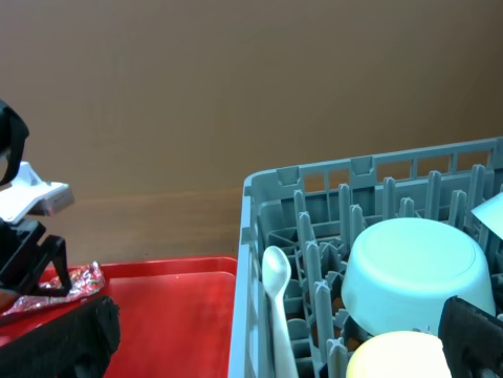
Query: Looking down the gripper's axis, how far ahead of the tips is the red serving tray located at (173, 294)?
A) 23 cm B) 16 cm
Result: A) 23 cm
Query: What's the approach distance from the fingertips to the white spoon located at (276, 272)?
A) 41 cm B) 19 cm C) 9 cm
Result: B) 19 cm
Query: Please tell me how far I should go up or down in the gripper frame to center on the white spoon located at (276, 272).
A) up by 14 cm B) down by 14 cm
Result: B) down by 14 cm
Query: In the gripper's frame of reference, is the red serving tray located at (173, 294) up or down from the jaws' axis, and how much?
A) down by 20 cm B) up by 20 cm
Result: A) down by 20 cm
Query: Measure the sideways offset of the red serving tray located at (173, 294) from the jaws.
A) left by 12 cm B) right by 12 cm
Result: A) left by 12 cm
